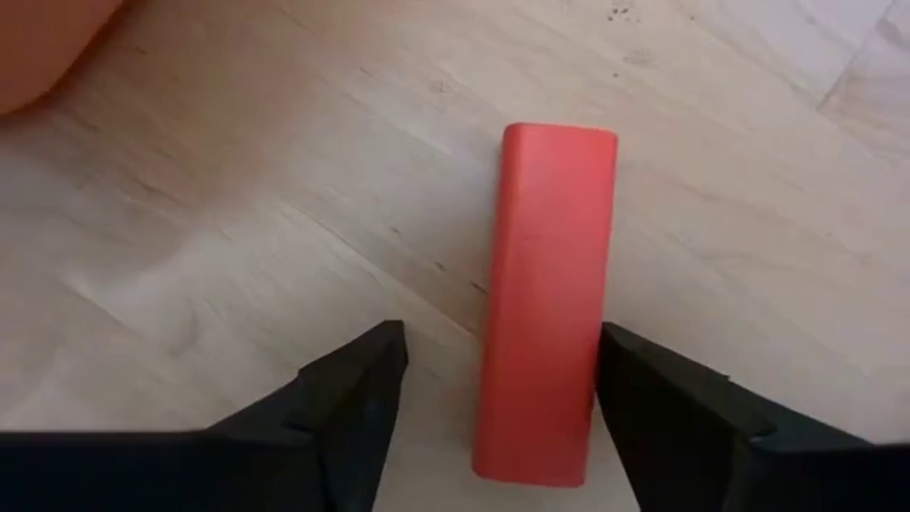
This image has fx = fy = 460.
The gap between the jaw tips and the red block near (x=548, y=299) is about 2 cm.
